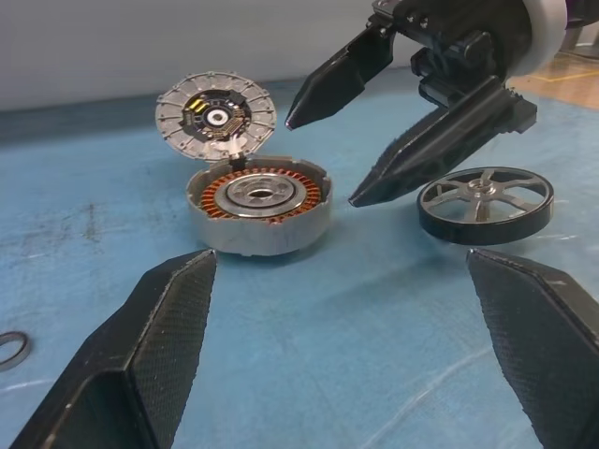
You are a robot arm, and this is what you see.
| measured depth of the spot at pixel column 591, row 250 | 22.9 centimetres |
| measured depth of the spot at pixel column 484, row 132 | 14.7 centimetres |
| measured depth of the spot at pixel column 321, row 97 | 20.8 centimetres |
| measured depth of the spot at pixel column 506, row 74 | 16.0 centimetres |
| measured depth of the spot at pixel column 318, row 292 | 20.2 centimetres |
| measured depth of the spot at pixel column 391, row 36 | 19.4 centimetres |
